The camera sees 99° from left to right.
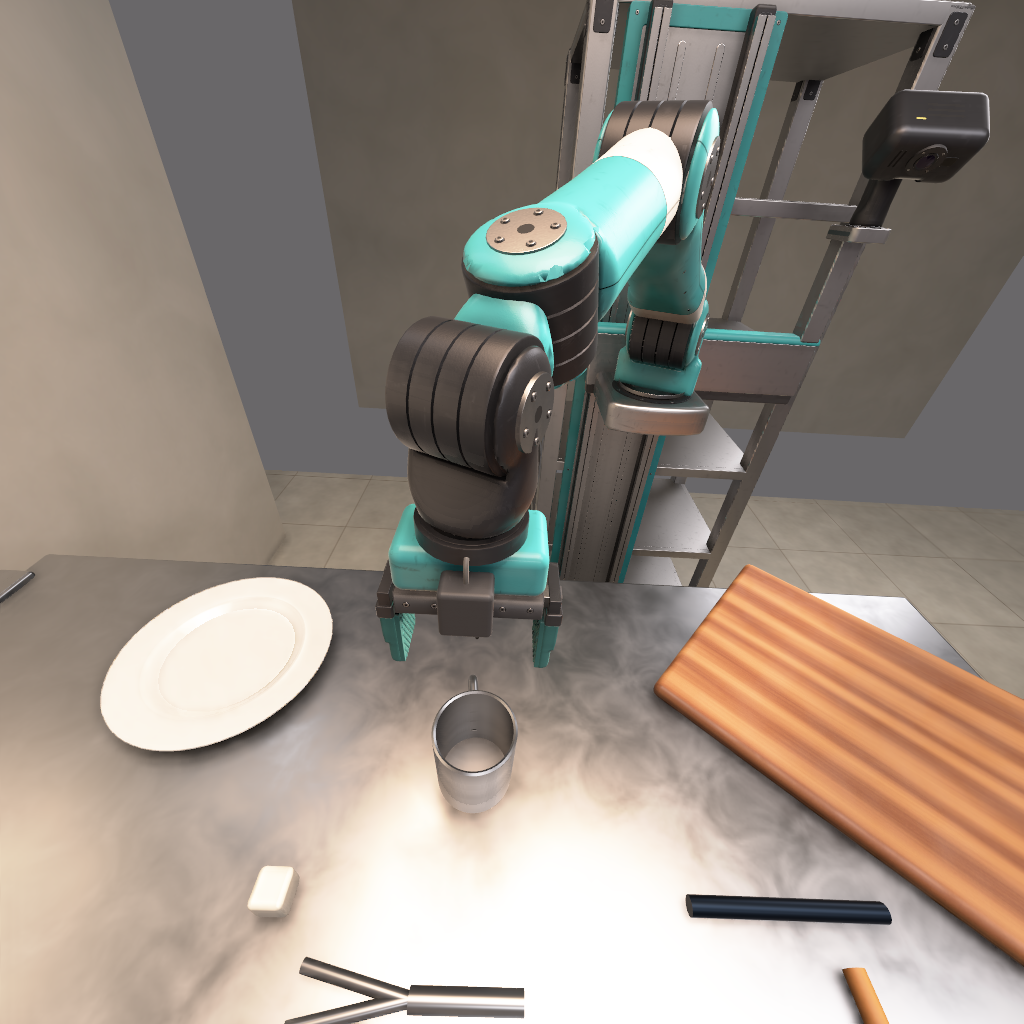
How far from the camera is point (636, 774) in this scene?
48.8 cm

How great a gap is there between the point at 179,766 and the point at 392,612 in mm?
395

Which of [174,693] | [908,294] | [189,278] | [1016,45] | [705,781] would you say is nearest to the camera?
[705,781]

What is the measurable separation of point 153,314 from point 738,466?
1691 millimetres

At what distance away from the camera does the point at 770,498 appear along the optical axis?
8.688ft

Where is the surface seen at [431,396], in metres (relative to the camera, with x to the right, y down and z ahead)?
(-0.035, -0.051, 0.190)

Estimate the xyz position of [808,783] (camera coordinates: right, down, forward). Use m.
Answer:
(0.321, 0.294, 0.469)

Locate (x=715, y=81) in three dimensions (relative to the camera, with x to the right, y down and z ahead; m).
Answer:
(0.300, -0.635, 0.638)

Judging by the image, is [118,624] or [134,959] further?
[118,624]

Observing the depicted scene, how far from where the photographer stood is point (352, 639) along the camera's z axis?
2.006ft

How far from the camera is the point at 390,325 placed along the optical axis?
9.961 ft

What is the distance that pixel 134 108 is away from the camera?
1.179 meters

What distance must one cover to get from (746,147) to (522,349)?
79.0 cm

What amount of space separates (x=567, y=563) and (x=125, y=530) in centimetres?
124.4

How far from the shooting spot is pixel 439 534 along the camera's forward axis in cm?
24.3

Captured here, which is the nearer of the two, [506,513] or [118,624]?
[506,513]

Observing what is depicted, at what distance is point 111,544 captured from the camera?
3.871 ft

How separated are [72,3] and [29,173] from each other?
0.455 meters

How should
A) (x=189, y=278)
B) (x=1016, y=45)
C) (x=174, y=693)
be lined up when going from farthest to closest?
(x=1016, y=45)
(x=189, y=278)
(x=174, y=693)

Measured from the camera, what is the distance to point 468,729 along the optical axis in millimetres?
493

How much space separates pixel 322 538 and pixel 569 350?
7.012ft

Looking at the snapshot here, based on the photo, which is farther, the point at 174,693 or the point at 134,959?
the point at 174,693

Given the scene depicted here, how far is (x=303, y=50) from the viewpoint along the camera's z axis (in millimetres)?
2244
